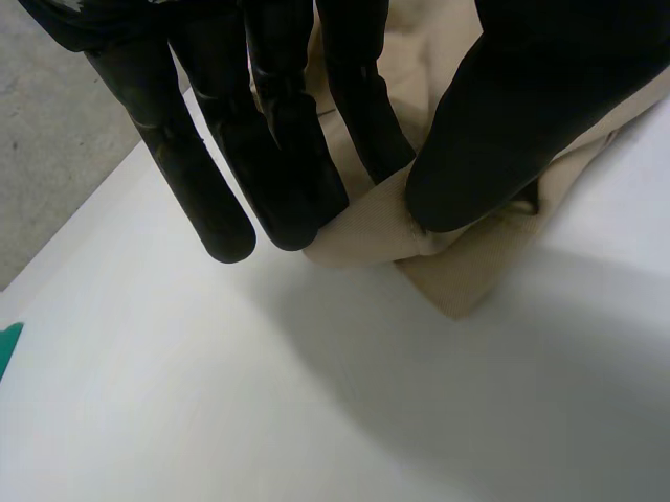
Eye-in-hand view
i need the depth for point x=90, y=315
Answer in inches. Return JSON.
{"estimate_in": 11.9}
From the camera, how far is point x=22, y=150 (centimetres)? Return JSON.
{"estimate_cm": 51.1}
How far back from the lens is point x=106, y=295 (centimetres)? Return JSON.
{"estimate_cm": 30.6}
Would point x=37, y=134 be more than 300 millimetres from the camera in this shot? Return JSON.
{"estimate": true}
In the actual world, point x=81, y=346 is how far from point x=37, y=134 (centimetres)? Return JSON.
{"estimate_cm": 38.1}
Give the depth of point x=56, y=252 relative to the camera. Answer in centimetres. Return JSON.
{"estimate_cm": 48.3}
